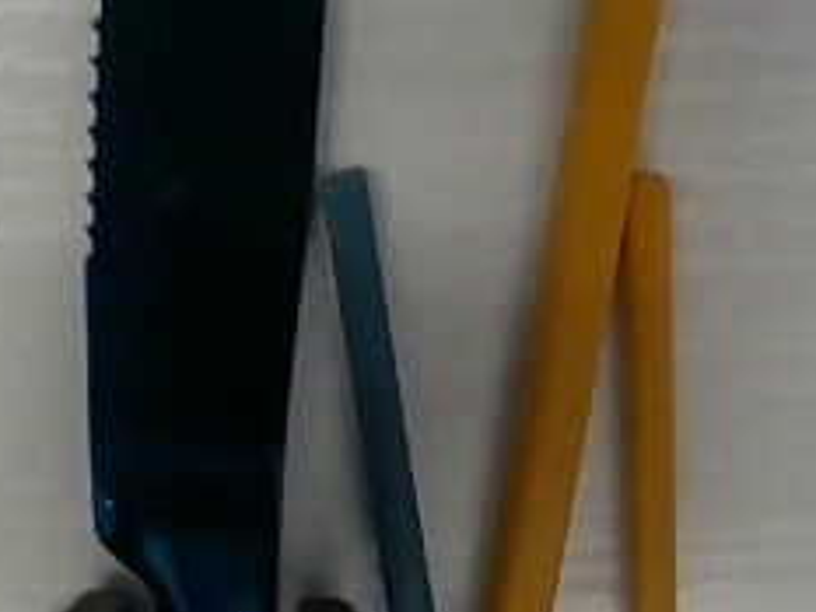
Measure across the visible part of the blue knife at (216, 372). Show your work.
True span ≈ 1.9 cm
Edges: (90, 363), (289, 378)
Span in pixels = √((289 - 90)² + (378 - 363)²) = 200 px
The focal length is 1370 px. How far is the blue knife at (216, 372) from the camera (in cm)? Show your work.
Distance = focal length × true span / span in pixels = 1370 × 1.9 / 200 = 13.0 cm
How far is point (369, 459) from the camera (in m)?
0.137
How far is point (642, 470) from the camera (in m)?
0.137
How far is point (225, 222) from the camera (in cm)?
12.2
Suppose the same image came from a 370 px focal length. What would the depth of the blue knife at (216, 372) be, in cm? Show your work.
Distance = focal length × true span / span in pixels = 370 × 1.9 / 200 = 3.5 cm
